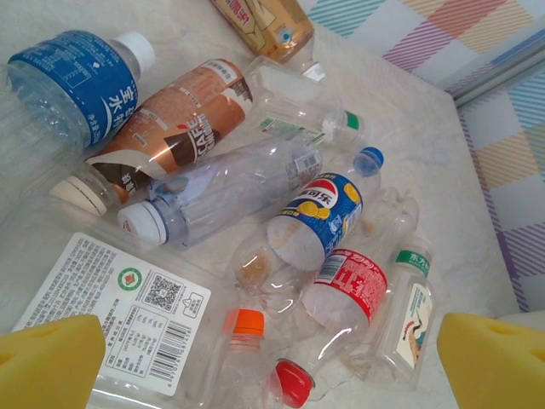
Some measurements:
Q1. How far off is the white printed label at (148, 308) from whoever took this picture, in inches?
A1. About 7.3 in from the camera.

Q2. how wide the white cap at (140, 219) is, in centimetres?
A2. About 2.1 cm, judging by the image.

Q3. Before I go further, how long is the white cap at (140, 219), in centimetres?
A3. I'd guess 3.1 cm.

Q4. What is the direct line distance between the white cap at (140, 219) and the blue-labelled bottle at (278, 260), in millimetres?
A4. It's about 103 mm.

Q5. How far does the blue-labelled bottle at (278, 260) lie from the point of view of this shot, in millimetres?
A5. Maybe 252 mm.

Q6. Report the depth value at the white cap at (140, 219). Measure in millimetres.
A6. Roughly 208 mm from the viewpoint.

